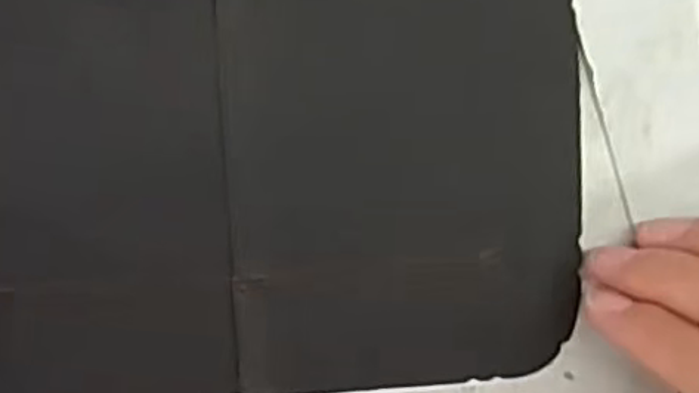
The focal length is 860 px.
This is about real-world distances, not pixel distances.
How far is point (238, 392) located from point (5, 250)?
0.08 m

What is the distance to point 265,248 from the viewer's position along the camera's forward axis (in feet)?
0.82

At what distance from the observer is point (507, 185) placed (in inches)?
10.34

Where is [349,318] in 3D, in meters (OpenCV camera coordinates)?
(-0.001, 0.036, 0.253)

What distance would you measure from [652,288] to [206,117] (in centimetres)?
12.9

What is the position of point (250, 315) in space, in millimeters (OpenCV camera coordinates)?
(-29, 35, 247)

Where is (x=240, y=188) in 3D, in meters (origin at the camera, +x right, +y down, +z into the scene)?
(-0.032, -0.002, 0.248)

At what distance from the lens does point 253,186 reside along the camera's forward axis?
0.25m

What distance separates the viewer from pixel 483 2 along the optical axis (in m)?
0.26

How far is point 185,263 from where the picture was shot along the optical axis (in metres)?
0.24

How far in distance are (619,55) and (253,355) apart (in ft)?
0.44

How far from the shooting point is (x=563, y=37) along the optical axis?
0.27 m

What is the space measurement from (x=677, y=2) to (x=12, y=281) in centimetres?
20.6

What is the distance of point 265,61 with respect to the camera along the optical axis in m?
0.25

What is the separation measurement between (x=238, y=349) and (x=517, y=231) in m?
0.09

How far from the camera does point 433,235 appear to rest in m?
0.26

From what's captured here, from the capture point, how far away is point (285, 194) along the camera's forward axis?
0.25m

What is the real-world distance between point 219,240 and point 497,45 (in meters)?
0.10
